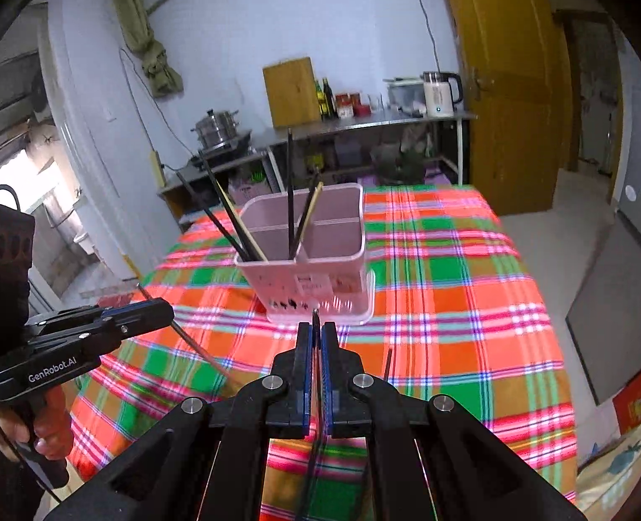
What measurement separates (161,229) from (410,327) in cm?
156.1

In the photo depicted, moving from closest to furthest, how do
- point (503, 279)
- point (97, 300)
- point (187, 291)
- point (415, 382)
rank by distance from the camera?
1. point (415, 382)
2. point (503, 279)
3. point (187, 291)
4. point (97, 300)

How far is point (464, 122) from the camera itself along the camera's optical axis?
44.69 inches

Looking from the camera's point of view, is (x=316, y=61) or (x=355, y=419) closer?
(x=355, y=419)

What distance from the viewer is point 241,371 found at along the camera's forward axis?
0.291m

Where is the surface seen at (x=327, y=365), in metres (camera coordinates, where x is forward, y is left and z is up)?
(0.088, -0.003, -0.038)

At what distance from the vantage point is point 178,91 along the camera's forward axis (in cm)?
131.3

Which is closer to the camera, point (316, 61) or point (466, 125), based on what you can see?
point (466, 125)

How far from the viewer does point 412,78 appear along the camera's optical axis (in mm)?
1120

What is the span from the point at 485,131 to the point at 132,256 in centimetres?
219.5

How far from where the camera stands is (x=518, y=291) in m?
0.266

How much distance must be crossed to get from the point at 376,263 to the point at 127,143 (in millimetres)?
1480

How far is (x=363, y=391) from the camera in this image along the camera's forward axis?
0.073m

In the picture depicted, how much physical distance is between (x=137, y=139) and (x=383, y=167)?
58.02 inches

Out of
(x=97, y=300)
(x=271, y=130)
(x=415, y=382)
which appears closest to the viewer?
(x=415, y=382)

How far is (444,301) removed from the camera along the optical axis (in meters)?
0.298

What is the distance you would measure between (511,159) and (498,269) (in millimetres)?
1455

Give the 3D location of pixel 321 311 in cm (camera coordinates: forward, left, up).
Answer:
(31.7, -0.2, -6.3)

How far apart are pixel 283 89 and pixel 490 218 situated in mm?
1466

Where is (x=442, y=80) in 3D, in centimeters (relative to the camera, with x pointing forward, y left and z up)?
(92.6, -59.6, 87.5)

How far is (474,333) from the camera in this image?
0.825ft

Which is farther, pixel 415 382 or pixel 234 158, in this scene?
pixel 234 158

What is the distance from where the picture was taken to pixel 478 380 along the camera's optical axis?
0.210 metres
